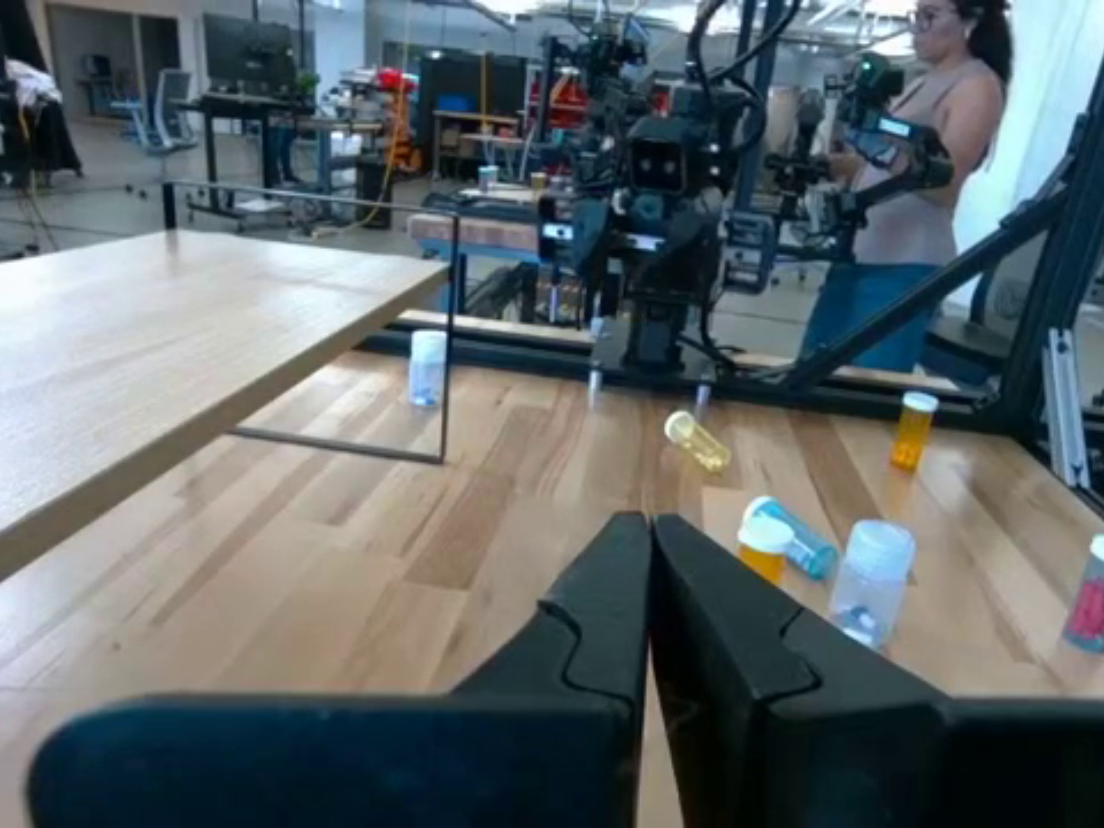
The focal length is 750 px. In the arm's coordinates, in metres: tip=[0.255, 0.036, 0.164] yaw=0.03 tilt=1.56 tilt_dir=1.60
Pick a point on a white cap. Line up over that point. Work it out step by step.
White cap: at (879, 548)
Where the gripper would land: below the picture
Error right in the picture ≈ 0.147 m
Error up in the picture ≈ 0.236 m
Picture right, in the arm's axes = (cos(yaw), sin(yaw)) = (cos(0.03), sin(0.03)) = (1.000, 0.030)
Picture up, in the arm's axes = (-sin(yaw), cos(yaw)) = (-0.030, 1.000)
Move = error right × picture right + error up × picture up = 0.147 × (1.000, 0.030) + 0.236 × (-0.030, 1.000) = (0.140, 0.240) m
New position = tip + move = (0.255, 0.036) + (0.140, 0.240) = (0.395, 0.276) m
Distance to move = √(0.140² + 0.240²) = 0.278 m
Already lined up (within 0.02 m)? 0.278 ≥ 0.02, so no
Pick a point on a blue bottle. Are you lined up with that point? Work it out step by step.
Blue bottle: at (813, 553)
Where the gripper would land: below the picture
Error right in the picture ≈ 0.141 m
Error up in the picture ≈ 0.305 m
Picture right, in the arm's axes = (cos(yaw), sin(yaw)) = (cos(0.03), sin(0.03)) = (1.000, 0.030)
Picture up, in the arm's axes = (-sin(yaw), cos(yaw)) = (-0.030, 1.000)
Move = error right × picture right + error up × picture up = 0.141 × (1.000, 0.030) + 0.305 × (-0.030, 1.000) = (0.132, 0.309) m
New position = tip + move = (0.255, 0.036) + (0.132, 0.309) = (0.387, 0.345) m
Distance to move = √(0.132² + 0.309²) = 0.336 m
Lined up (within 0.02 m)? 0.336 ≥ 0.02, so no
